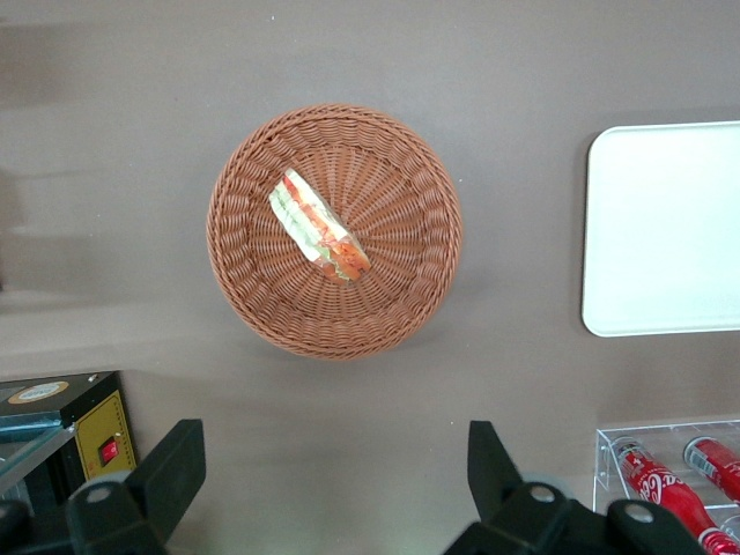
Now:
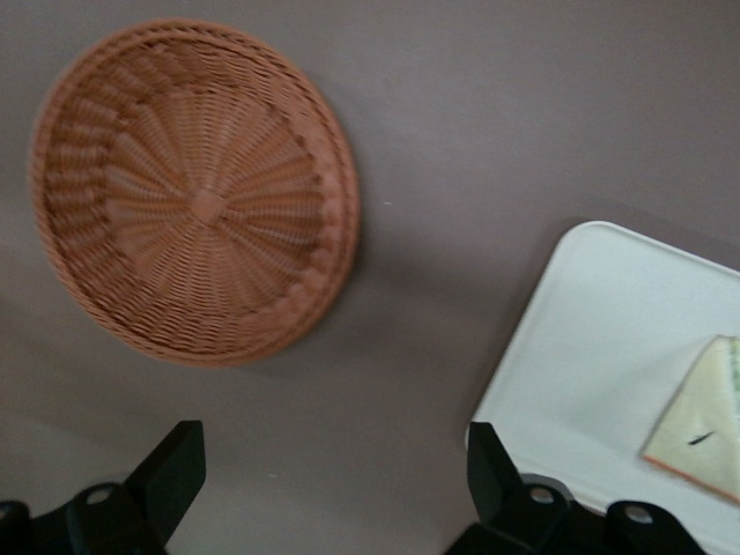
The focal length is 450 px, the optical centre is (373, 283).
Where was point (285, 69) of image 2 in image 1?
[369, 115]
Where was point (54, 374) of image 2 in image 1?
[255, 420]
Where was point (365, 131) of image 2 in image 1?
[426, 136]
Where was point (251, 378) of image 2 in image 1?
[409, 353]
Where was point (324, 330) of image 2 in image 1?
[450, 291]
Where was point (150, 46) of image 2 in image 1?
[270, 139]
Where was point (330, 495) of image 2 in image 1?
[501, 417]
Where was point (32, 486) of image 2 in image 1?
[267, 521]
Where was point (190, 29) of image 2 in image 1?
[296, 116]
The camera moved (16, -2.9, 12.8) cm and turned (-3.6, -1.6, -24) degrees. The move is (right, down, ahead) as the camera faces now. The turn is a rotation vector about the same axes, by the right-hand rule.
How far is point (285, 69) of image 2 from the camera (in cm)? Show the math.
In image 1: (369, 115)
Lens distortion: small
With the camera's turn undone = (369, 115) rotated by (3.6, 1.6, 24) degrees = (458, 98)
Disparity in x = 458 - 285 = 173 px
Pixels from centre = 458 - 373 = 85 px
Depth = (focal length * move right - pixels from centre * move ahead) / disparity = (450 * 16 - 85 * 12.8) / 173 = (7200 - 1088) / 173 = 6112 / 173 = 35.3 cm
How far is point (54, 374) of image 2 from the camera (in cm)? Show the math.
In image 1: (255, 420)
Lens distortion: small
With the camera's turn undone = (255, 420) rotated by (3.6, 1.6, 24) degrees = (231, 334)
Disparity in x = 231 - 54 = 177 px
Pixels from centre = 231 - 373 = -142 px
Depth = (focal length * move right - pixels from centre * move ahead) / disparity = (450 * 16 - (-142) * 12.8) / 177 = (7200 - (-1817.6)) / 177 = 9017.6 / 177 = 50.9 cm
